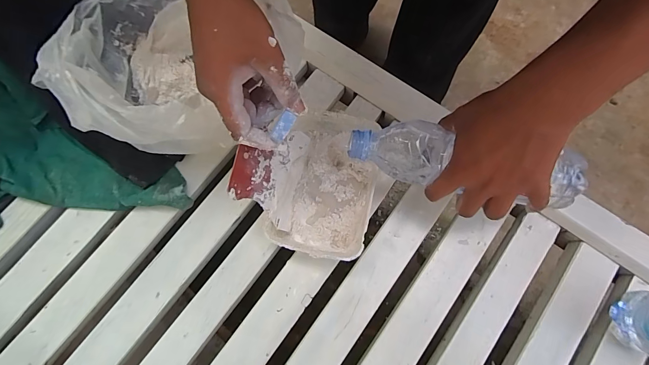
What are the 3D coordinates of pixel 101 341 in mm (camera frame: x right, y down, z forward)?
(-256, 183, 374)

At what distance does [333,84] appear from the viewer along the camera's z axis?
45.4 cm

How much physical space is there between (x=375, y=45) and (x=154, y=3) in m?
0.709

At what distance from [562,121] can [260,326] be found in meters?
0.352

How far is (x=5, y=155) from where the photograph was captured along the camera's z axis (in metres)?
0.406

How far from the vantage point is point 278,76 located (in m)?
0.271

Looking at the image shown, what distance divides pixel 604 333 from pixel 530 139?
0.942 feet

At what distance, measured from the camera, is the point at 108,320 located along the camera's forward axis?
379mm

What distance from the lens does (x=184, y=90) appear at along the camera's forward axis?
17.38 inches

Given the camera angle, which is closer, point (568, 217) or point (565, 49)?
point (565, 49)

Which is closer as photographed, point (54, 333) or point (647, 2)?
point (647, 2)

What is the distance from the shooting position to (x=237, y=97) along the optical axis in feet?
0.893

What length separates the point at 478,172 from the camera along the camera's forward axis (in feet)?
0.925

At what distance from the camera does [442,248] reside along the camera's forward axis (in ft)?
1.290

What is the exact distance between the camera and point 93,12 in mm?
374

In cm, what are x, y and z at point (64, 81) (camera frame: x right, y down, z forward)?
(-24.3, -9.5, 30.4)

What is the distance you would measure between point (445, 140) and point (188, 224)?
31.9 centimetres

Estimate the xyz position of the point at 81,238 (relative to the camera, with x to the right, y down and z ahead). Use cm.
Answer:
(-30.2, 7.0, 40.5)

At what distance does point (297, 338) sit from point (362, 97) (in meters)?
0.317

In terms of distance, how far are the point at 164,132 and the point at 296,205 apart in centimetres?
16.3

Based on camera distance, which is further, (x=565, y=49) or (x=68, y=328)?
(x=68, y=328)
